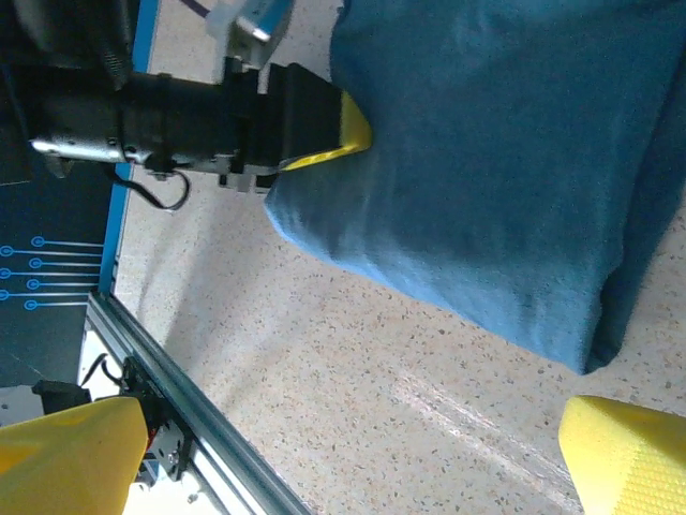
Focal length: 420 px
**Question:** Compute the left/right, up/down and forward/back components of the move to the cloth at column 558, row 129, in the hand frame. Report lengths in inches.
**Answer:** 4.1 inches to the right, 1.6 inches up, 5.9 inches forward.

